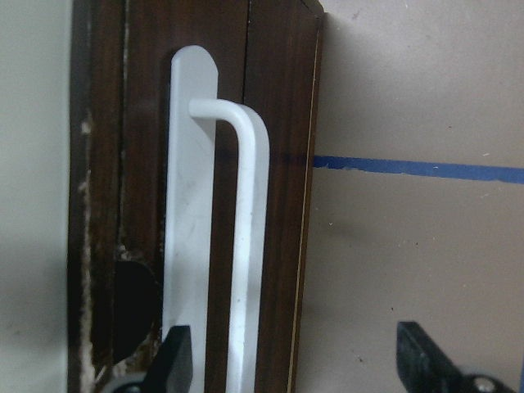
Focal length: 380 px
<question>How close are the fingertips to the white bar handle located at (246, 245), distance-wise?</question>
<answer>Something like 1.8 inches.</answer>
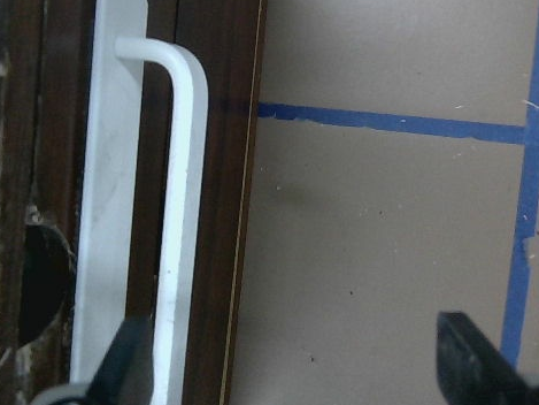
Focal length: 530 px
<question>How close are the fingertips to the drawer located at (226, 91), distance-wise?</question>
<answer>Something like 6.4 inches.</answer>
